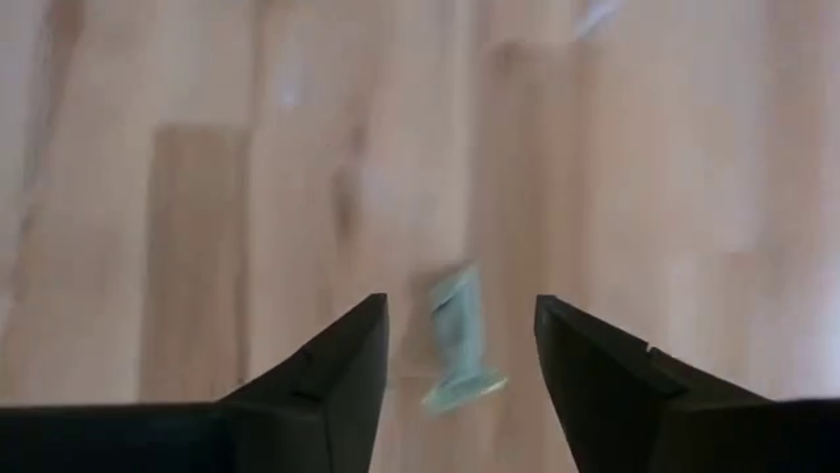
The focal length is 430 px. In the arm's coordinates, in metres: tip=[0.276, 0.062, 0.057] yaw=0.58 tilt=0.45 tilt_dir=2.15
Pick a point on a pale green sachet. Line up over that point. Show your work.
Pale green sachet: at (452, 344)
Spot straight below the gripper: (452, 297)
Offset right in the picture ≈ 0.000 m
Offset up in the picture ≈ -0.019 m
Picture right, in the arm's axes = (cos(yaw), sin(yaw)) = (cos(0.58), sin(0.58)) = (0.836, 0.548)
Picture up, in the arm's axes = (-sin(yaw), cos(yaw)) = (-0.548, 0.836)
Move = offset right * picture right + offset up * picture up = 0.000 * (0.836, 0.548) + (-0.019) * (-0.548, 0.836) = (0.010, -0.016) m
Goal = tip + move = (0.276, 0.062) + (0.010, -0.016) = (0.286, 0.046) m
Distance to move = sqrt(0.010^2 + (-0.016)^2) = 0.019 m
Lined up before moving (within 0.02 m)? 0.019 < 0.02, so yes
